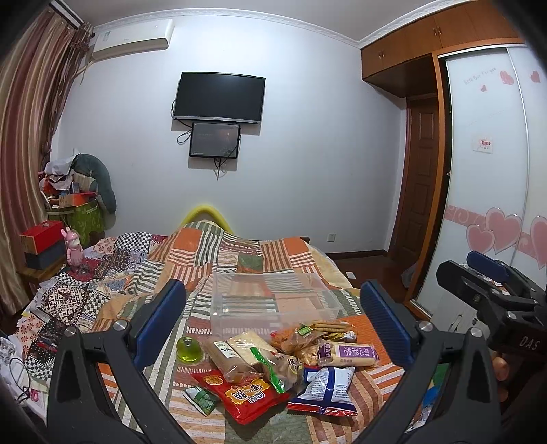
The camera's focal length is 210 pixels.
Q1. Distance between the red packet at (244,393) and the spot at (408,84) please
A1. around 102.4 inches

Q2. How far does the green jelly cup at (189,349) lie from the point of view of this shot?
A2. around 11.5 inches

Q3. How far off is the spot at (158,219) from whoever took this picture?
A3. around 65.1 inches

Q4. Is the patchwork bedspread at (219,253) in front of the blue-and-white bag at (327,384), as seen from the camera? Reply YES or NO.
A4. NO

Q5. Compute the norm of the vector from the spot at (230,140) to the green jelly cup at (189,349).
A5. around 62.0 inches

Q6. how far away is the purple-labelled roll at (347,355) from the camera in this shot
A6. around 10.8 inches

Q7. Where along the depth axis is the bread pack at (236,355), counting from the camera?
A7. around 10.3 inches

